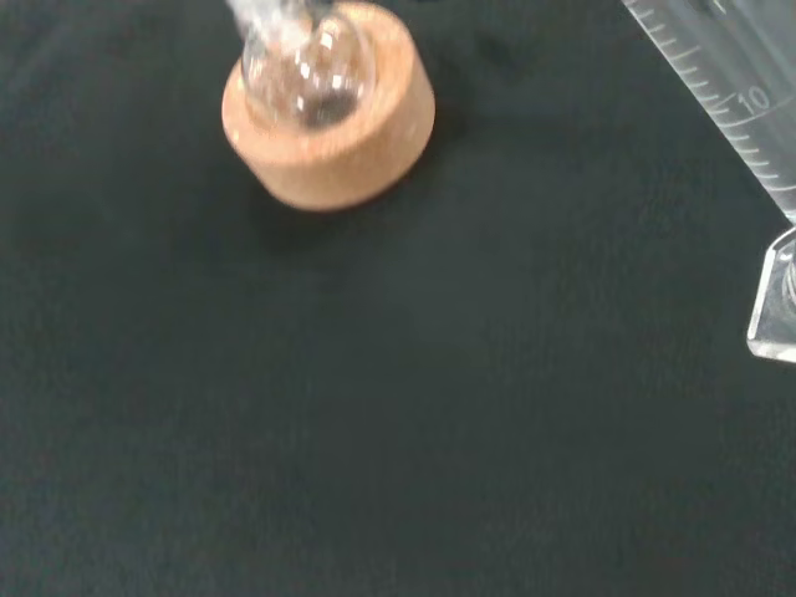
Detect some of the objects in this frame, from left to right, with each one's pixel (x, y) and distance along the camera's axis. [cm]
1. clear glass flask: [306, 66], 27.0 cm
2. round cork stand: [348, 163], 27.7 cm

